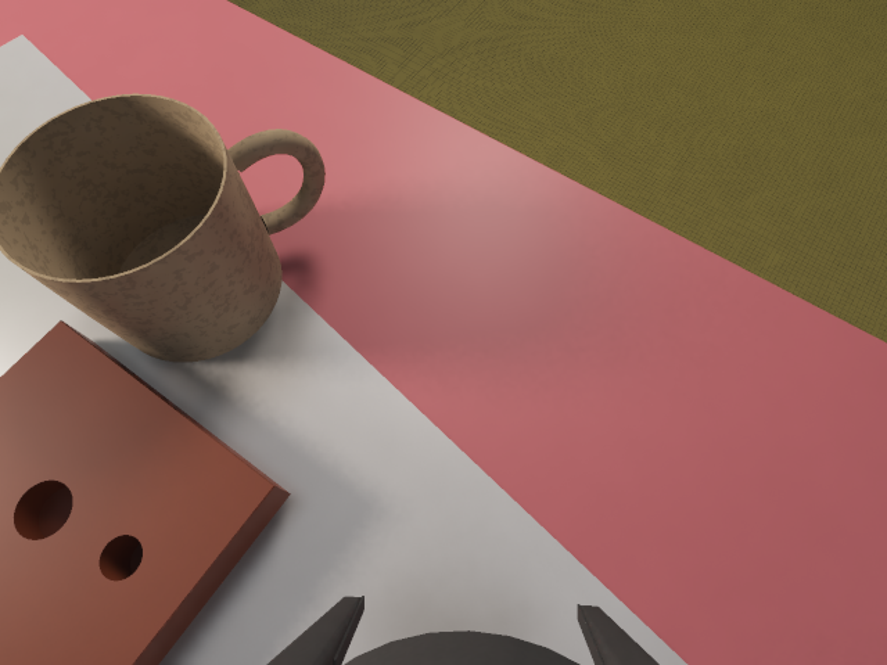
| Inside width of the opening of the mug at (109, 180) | 84 millimeters |
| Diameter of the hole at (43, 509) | 22 millimeters |
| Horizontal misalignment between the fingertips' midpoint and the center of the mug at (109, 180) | 192 millimeters |
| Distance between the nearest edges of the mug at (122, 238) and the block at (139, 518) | 9 millimeters |
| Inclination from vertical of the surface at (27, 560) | 90 deg |
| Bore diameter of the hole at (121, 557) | 16 millimeters |
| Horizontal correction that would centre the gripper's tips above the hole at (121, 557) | 128 millimeters |
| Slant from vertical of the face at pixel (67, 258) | 1 deg |
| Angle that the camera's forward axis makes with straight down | 24 deg |
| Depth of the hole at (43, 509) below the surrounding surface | 14 millimeters |
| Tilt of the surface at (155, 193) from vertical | 2 deg |
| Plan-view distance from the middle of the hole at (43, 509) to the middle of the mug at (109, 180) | 114 millimeters |
